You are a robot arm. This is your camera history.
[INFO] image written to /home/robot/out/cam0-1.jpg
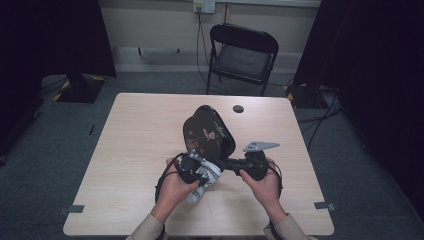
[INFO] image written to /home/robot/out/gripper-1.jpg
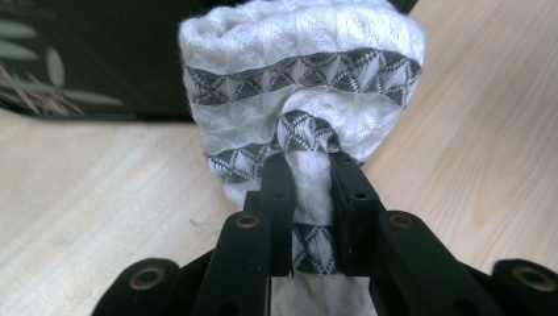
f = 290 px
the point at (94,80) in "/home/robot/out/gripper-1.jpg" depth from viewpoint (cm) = 11
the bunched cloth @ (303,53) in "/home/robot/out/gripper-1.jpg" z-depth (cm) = 7
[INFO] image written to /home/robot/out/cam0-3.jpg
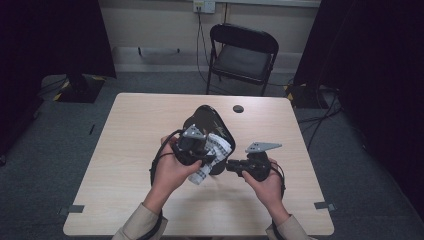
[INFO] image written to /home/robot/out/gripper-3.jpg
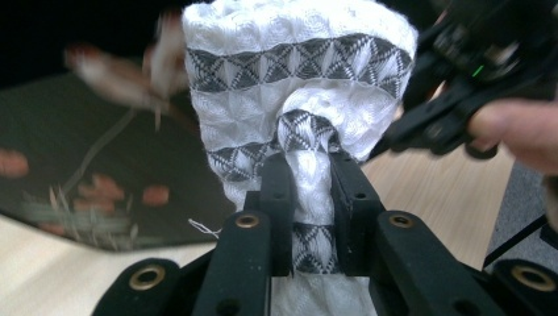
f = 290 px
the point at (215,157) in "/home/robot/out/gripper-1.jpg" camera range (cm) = 9
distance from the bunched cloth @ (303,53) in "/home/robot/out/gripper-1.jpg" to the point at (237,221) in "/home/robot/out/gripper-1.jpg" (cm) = 4
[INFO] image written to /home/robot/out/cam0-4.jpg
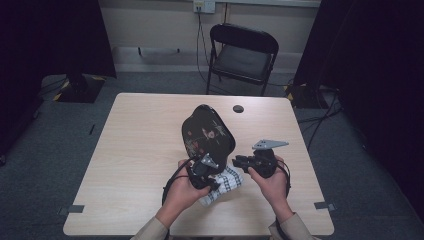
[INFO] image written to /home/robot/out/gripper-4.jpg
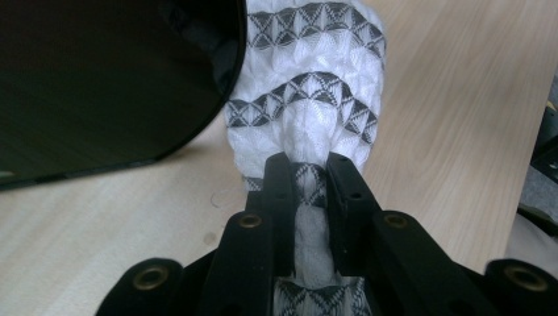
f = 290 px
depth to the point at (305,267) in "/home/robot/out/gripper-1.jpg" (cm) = 8
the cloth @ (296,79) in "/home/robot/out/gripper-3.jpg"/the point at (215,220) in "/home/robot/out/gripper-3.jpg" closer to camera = cloth @ (296,79) in "/home/robot/out/gripper-3.jpg"
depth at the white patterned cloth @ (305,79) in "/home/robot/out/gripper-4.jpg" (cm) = 10
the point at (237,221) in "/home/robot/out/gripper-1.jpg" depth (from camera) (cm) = 7
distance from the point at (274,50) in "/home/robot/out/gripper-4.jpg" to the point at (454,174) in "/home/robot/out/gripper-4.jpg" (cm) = 15
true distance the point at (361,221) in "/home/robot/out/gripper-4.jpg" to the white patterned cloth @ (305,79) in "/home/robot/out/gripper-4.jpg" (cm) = 5
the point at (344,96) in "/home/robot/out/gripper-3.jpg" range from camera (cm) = 9
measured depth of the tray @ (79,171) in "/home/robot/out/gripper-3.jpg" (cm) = 15
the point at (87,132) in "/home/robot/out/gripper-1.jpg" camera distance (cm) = 13
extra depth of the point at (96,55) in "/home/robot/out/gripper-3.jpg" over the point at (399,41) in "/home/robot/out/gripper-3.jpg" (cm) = 2
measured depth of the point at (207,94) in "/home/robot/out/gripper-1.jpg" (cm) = 7
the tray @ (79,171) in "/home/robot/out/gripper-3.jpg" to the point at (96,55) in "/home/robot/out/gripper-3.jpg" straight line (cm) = 7
